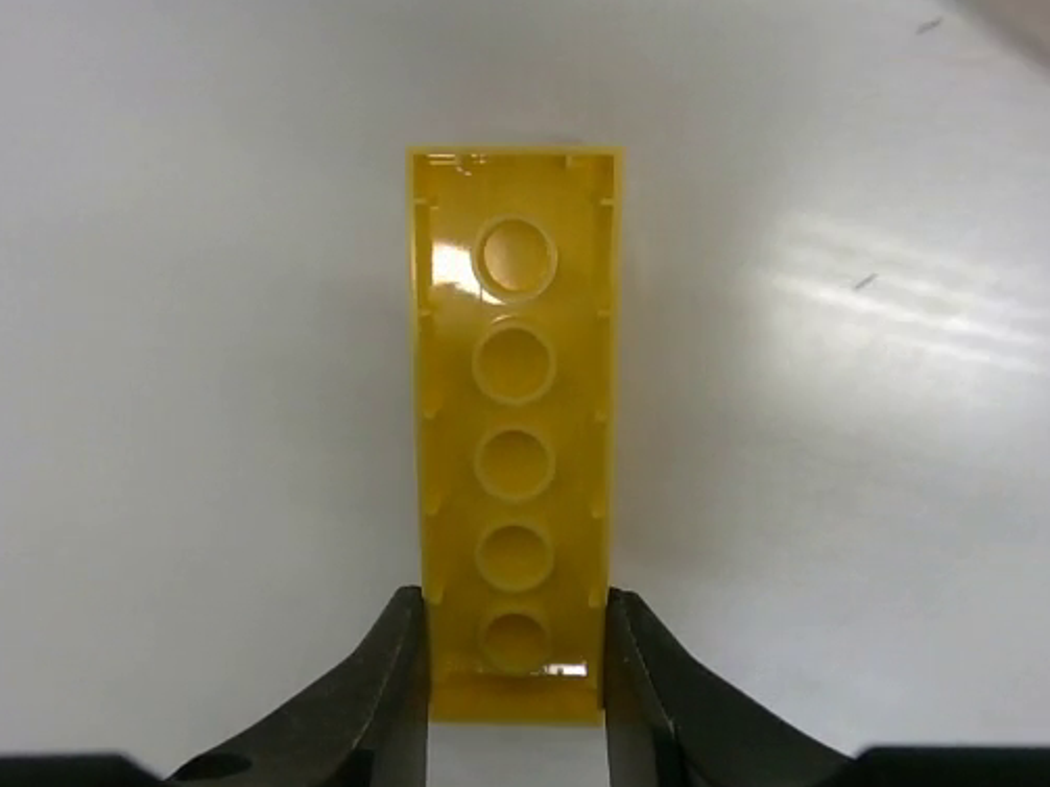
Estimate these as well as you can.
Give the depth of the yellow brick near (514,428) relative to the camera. 13 centimeters
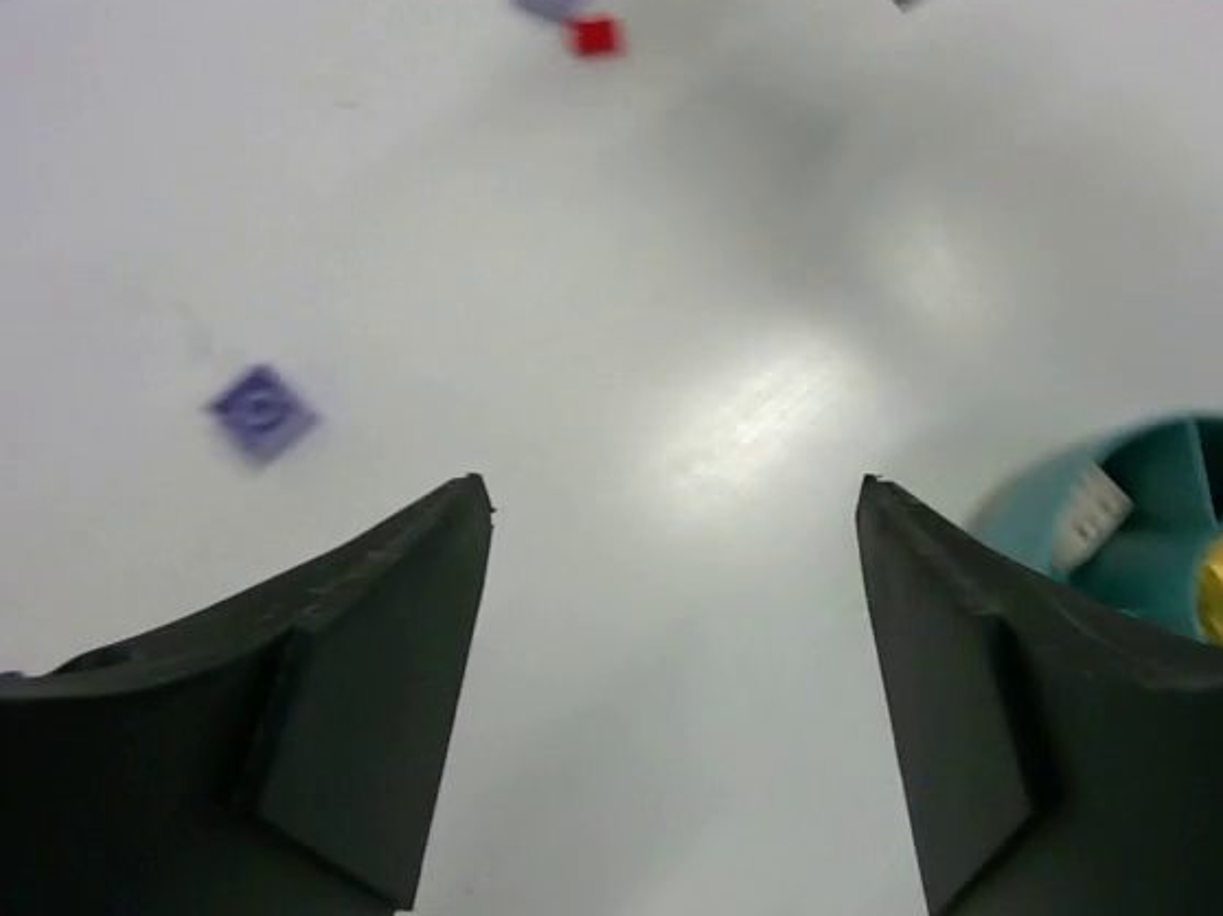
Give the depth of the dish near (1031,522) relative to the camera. 34 centimeters
